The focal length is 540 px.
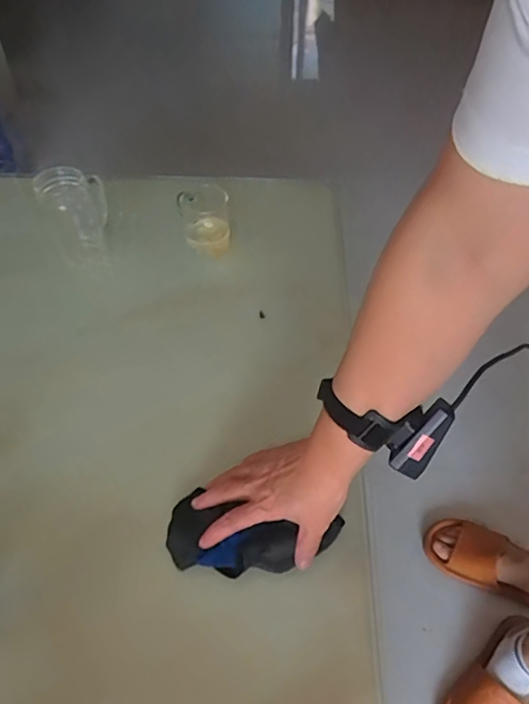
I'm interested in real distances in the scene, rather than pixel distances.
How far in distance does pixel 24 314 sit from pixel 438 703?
3.039ft

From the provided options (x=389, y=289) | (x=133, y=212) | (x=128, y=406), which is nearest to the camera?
(x=389, y=289)

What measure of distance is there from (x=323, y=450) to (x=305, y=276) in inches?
17.85

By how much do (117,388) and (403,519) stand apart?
2.127ft

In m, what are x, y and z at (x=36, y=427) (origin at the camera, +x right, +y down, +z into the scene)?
(-0.295, 0.097, 0.692)

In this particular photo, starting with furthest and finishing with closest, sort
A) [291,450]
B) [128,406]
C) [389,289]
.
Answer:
1. [128,406]
2. [291,450]
3. [389,289]

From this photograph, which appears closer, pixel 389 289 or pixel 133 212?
pixel 389 289

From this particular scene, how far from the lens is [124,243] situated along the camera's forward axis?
901 mm

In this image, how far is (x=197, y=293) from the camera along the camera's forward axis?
0.810 meters

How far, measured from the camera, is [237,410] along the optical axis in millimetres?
865

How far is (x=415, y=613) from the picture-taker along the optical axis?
98.2cm

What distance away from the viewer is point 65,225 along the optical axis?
80.5 centimetres

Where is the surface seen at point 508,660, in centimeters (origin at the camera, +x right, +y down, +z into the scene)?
(39.0, 49.3, 85.5)

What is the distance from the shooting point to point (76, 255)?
85.7cm

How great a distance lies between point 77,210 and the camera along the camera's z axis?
0.775 metres

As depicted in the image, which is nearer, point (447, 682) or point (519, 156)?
point (519, 156)

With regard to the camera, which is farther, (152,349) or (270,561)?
(152,349)

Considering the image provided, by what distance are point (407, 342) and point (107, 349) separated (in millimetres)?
475

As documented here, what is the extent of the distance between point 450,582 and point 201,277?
734 millimetres

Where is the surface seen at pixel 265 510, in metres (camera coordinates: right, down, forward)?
(0.001, 0.151, 0.510)

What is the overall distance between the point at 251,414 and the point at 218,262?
25.0cm

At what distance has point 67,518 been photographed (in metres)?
0.604

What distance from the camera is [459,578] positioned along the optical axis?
100.1 centimetres
